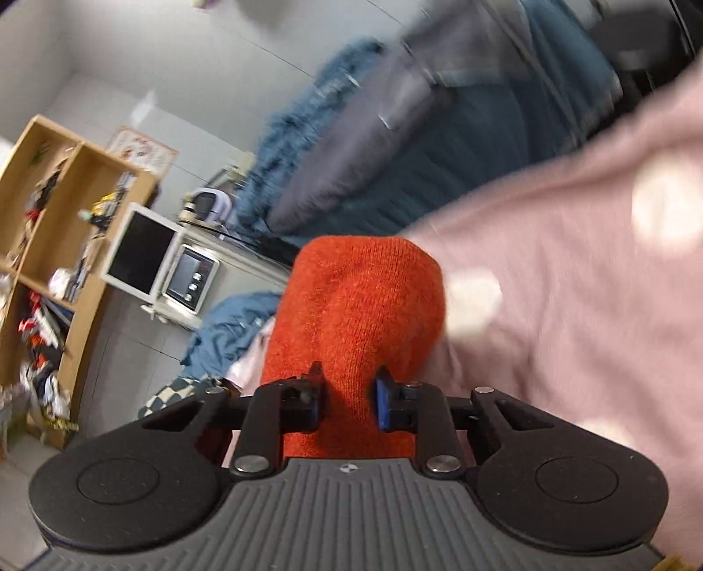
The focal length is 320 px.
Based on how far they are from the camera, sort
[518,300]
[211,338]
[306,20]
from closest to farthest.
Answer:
[518,300] → [211,338] → [306,20]

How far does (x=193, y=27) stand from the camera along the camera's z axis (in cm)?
119.0

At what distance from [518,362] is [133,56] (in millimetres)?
2589

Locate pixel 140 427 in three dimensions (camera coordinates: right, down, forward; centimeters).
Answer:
(-4.9, 3.3, 6.0)

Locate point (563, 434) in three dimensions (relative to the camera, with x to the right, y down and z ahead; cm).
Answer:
(4.8, 3.4, 5.7)

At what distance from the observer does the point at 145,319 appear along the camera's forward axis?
1.42m

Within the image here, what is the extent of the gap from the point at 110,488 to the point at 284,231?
1.53m

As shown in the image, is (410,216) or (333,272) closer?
(333,272)

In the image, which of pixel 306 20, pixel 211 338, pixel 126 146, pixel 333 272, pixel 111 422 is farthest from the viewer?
pixel 126 146

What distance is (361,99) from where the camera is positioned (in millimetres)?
922

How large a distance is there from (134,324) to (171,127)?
65.18 inches

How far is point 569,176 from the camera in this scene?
224 mm

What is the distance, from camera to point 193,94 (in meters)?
1.79

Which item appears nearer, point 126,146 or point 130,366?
point 130,366

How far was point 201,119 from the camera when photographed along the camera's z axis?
206.8 centimetres

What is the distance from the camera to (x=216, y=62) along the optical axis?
145.4 cm

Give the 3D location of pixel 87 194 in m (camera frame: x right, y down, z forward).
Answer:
(-1.263, -0.442, 1.156)

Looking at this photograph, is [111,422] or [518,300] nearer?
[518,300]

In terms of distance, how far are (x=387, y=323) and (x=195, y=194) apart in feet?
7.28

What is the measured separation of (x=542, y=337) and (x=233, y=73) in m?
2.01

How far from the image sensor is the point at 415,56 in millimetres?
549

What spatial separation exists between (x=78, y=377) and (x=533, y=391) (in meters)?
1.69

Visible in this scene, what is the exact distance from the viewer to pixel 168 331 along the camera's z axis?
1.47 m
